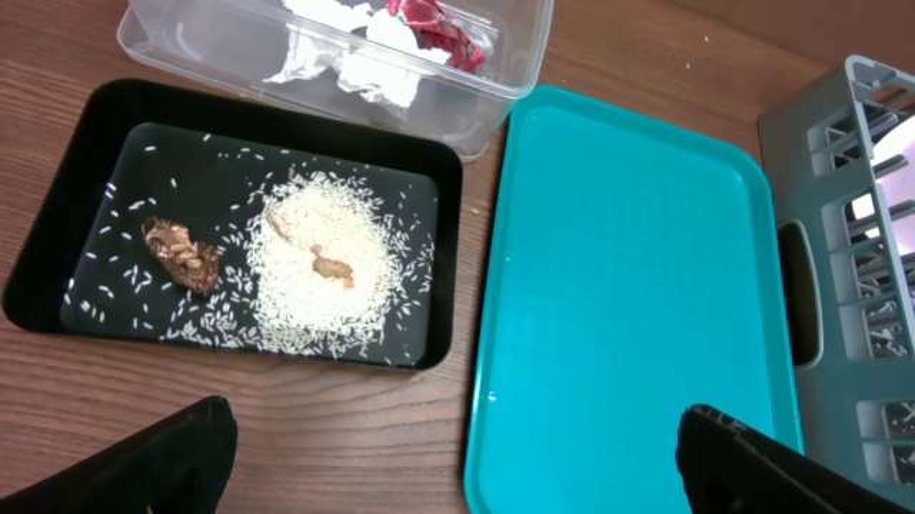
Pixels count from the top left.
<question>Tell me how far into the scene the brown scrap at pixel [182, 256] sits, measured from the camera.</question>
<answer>about 12 inches</answer>
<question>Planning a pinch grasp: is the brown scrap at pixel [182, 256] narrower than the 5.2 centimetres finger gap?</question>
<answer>yes</answer>
